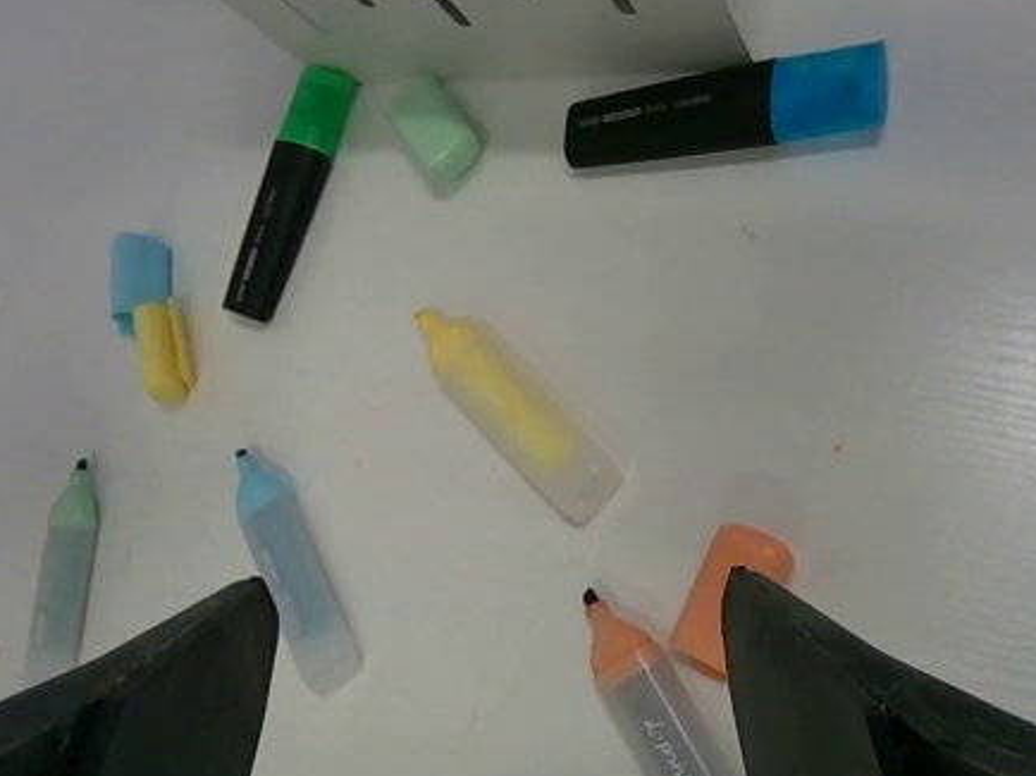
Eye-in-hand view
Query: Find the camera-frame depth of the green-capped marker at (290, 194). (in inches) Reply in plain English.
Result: The range from the camera to the green-capped marker at (290, 194) is 14.9 inches.
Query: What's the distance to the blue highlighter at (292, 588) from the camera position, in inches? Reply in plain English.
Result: In this image, the depth of the blue highlighter at (292, 588) is roughly 13.7 inches.
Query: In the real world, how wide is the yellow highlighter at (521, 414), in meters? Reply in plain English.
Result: The yellow highlighter at (521, 414) is approximately 0.027 meters in width.
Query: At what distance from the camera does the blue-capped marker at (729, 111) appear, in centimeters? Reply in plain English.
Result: The z-distance from the camera to the blue-capped marker at (729, 111) is 29.4 centimeters.
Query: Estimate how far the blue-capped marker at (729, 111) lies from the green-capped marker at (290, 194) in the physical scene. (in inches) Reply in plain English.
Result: The straight-line distance between the green-capped marker at (290, 194) and the blue-capped marker at (729, 111) is 7.1 inches.
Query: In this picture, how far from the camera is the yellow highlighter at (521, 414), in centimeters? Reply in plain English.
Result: From the viewpoint of this photo, the yellow highlighter at (521, 414) is 31.5 centimeters away.
